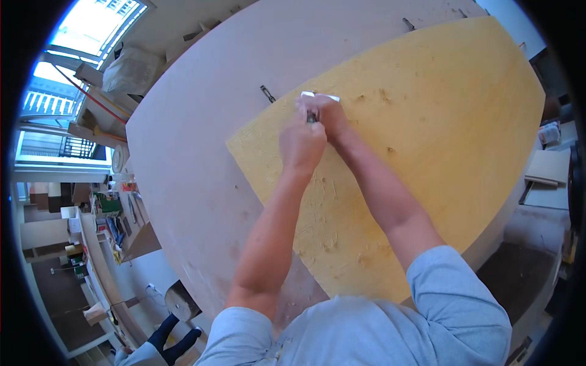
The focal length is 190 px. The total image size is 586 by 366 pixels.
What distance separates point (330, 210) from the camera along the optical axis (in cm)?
45.6

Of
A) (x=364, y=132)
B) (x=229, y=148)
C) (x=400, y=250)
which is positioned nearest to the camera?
(x=400, y=250)

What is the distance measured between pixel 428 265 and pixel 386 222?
11.9cm

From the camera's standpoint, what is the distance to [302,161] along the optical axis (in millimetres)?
298

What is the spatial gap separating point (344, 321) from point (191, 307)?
122.8cm

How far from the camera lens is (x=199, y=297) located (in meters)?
0.546

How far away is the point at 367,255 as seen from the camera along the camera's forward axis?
44.4 centimetres

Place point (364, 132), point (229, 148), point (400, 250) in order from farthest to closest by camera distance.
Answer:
1. point (229, 148)
2. point (364, 132)
3. point (400, 250)

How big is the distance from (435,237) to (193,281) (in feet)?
2.377

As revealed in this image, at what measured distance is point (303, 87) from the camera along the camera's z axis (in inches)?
17.81

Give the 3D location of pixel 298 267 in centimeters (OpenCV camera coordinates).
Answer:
(0.2, 22.0, 48.7)

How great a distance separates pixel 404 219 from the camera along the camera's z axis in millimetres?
270

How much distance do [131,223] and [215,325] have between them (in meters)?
1.040

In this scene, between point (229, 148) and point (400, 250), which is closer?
point (400, 250)

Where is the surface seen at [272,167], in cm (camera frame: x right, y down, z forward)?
(-6.6, -5.0, 46.8)

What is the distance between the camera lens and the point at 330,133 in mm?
370

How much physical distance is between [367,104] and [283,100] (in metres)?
0.222

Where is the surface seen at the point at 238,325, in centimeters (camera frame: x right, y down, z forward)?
(-8.0, 18.4, 19.0)

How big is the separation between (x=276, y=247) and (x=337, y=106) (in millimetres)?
303

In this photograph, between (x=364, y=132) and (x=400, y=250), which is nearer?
(x=400, y=250)

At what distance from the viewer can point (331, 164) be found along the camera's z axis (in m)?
0.452

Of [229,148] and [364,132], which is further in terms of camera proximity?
[229,148]

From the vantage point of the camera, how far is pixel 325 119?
1.192 ft
